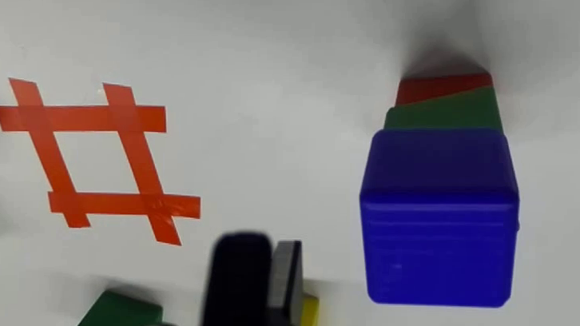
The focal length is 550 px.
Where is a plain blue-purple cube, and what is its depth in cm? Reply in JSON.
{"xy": [440, 197], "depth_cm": 17.2}
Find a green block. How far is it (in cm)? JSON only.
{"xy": [117, 316], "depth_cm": 42.5}
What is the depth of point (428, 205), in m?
0.17
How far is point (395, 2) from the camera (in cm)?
28.5
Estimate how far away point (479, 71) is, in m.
0.30
